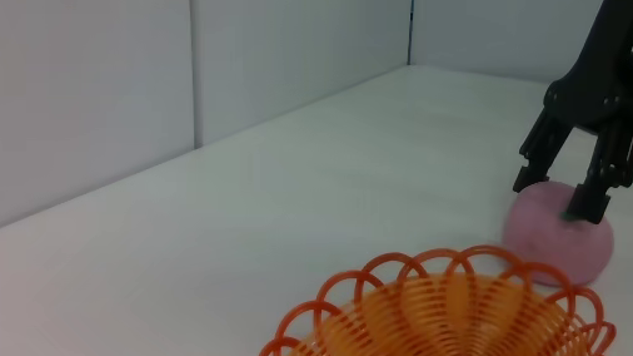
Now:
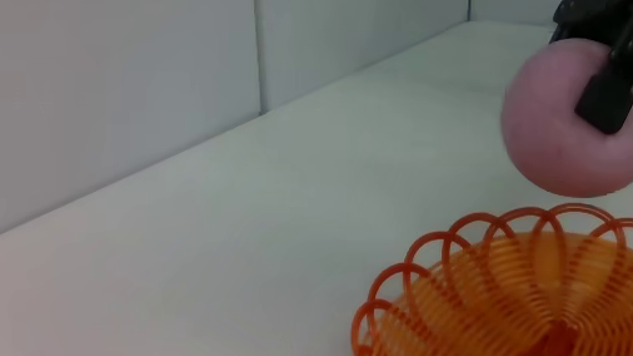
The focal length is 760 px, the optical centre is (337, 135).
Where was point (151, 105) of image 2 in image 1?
[81, 137]
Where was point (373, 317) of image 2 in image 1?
[279, 355]
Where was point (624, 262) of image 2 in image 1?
[530, 305]
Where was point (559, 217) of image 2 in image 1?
[471, 259]
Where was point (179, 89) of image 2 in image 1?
[110, 121]
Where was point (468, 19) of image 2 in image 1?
[408, 63]
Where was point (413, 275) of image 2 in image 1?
[324, 313]
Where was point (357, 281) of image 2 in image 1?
[273, 318]
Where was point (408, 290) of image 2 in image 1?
[318, 328]
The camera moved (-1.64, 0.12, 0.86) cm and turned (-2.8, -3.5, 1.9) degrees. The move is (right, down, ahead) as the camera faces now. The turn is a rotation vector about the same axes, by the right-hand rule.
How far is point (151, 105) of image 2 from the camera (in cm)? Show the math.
In image 1: (81, 137)
Lens distortion: small
Without the rotation = (81, 137) rotated by (2.8, 3.5, -1.9) degrees = (131, 108)
Shift in x = 131 − 151 = -20 px
Pixels from centre = 131 − 337 = -206 px
Depth = (focal length × move right − pixels from centre × move ahead) ÷ shift = (760 × (-1.64) − (-206) × 0.86) ÷ (-20) = (-1246.4 − (-177.16)) ÷ (-20) = -1069.24 ÷ (-20) = 53.5 cm
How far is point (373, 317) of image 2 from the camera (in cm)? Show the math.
In image 1: (279, 355)
Lens distortion: small
Without the rotation = (279, 355) rotated by (2.8, 3.5, -1.9) degrees = (333, 316)
Shift in x = 333 − 373 = -40 px
Pixels from centre = 333 − 337 = -4 px
Depth = (focal length × move right − pixels from centre × move ahead) ÷ shift = (760 × (-1.64) − (-4) × 0.86) ÷ (-40) = (-1246.4 − (-3.44)) ÷ (-40) = -1242.96 ÷ (-40) = 31.1 cm
